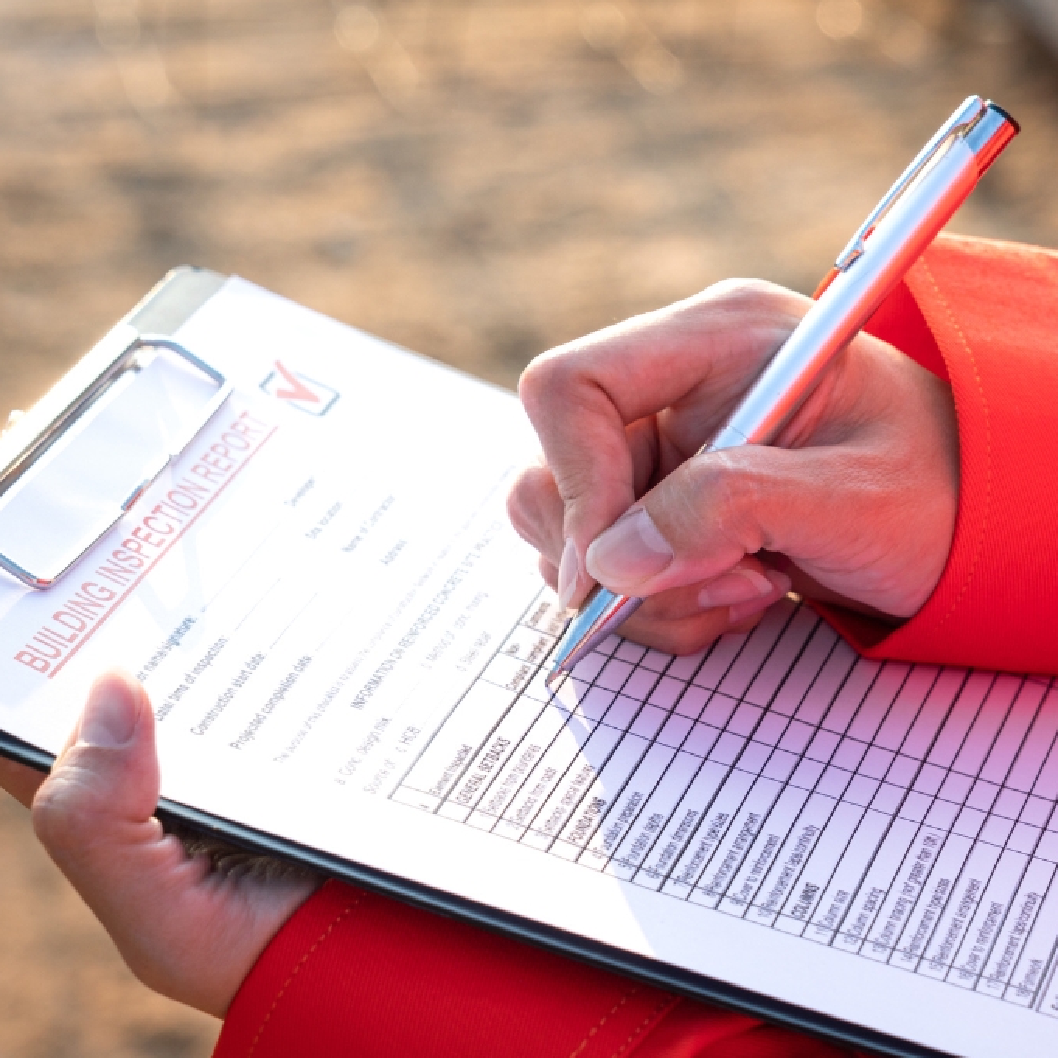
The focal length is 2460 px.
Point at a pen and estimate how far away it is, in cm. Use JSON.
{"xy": [838, 314], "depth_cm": 44.6}
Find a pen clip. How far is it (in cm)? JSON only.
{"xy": [912, 174], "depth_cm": 44.3}
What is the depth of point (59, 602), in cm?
45.3
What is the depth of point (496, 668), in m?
0.459
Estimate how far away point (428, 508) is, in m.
0.489
